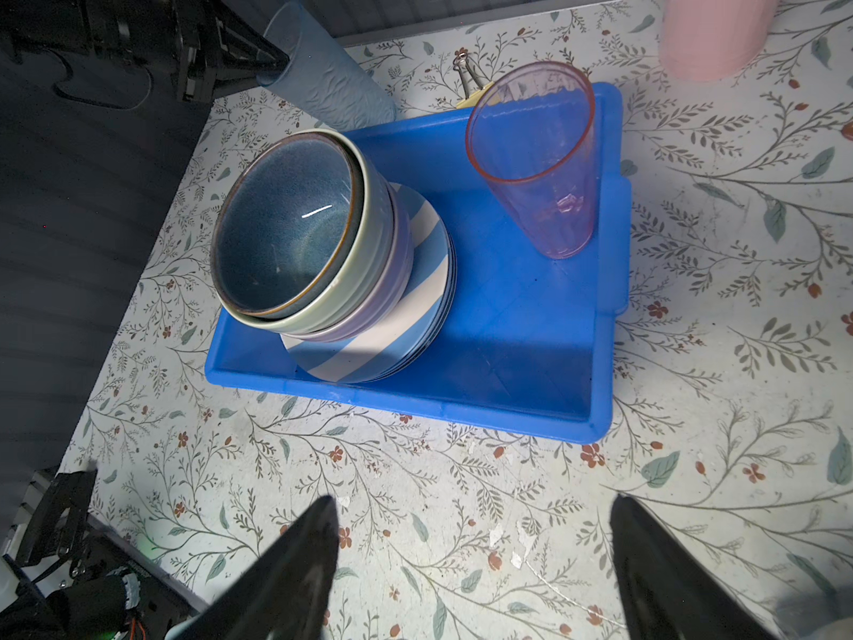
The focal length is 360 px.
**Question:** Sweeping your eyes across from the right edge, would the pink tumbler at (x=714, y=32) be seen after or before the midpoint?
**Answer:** before

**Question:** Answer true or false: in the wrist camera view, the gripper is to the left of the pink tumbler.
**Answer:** true

